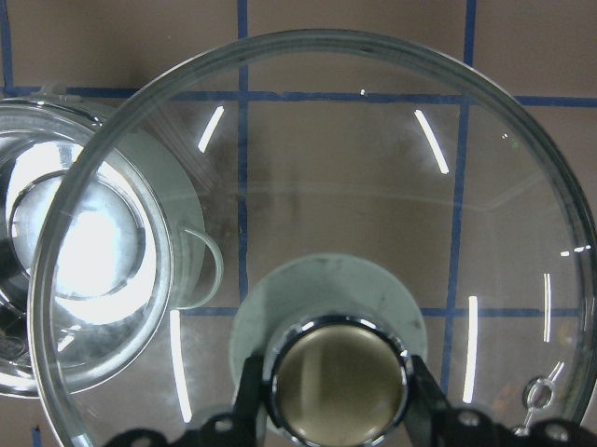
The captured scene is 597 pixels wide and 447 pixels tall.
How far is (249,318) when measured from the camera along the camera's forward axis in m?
0.163

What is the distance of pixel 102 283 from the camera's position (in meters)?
0.438

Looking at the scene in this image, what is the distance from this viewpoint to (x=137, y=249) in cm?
43.4

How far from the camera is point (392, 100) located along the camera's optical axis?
457mm

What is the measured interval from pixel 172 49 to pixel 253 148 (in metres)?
0.129

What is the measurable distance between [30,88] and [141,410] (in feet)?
1.232

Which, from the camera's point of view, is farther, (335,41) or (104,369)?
(104,369)

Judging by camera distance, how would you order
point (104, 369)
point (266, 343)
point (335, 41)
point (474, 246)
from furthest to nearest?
point (474, 246)
point (104, 369)
point (335, 41)
point (266, 343)

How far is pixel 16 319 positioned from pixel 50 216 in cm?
29.5

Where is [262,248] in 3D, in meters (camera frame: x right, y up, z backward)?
(-0.046, -0.031, -0.478)

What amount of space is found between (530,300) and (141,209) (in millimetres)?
430

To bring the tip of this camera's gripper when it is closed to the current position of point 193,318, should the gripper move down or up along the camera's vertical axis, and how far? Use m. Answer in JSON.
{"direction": "down", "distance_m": 0.052}

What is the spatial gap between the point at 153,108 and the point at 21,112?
21.9cm

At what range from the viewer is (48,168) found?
0.416 m

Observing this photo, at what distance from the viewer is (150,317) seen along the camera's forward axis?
1.165ft

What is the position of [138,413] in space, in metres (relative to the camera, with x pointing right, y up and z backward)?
(-0.194, -0.226, -0.503)

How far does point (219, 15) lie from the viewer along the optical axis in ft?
1.436

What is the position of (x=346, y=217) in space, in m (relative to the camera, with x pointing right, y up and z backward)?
(0.047, 0.003, -0.476)

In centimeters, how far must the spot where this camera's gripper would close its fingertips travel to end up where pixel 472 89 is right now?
13.5

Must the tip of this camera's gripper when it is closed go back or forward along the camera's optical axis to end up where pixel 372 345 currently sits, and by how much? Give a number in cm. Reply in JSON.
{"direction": "back", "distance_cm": 2.3}

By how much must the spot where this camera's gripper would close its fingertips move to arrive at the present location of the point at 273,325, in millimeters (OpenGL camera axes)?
(-22, 21, -2)

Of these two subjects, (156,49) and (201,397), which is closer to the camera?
(156,49)

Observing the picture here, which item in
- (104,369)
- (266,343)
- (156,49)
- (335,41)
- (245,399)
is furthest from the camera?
(156,49)

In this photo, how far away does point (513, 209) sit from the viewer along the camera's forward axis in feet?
1.570

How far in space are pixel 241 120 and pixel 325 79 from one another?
98 mm

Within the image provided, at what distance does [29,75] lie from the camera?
1.448 ft

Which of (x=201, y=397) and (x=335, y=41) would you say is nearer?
(x=335, y=41)
